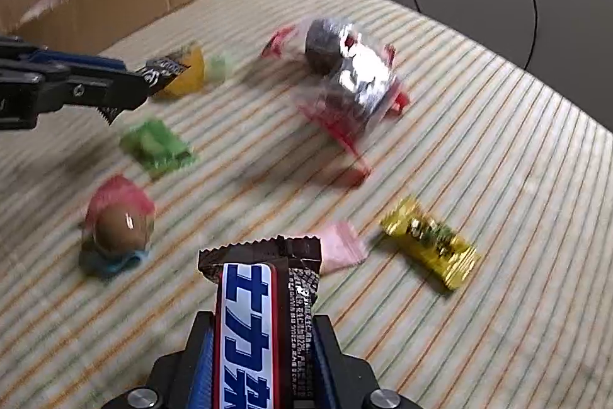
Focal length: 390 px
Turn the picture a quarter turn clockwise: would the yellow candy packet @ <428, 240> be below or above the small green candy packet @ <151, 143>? below
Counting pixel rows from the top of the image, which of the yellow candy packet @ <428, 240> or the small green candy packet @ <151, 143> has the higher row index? the yellow candy packet
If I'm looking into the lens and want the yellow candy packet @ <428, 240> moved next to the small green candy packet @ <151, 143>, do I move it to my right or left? right
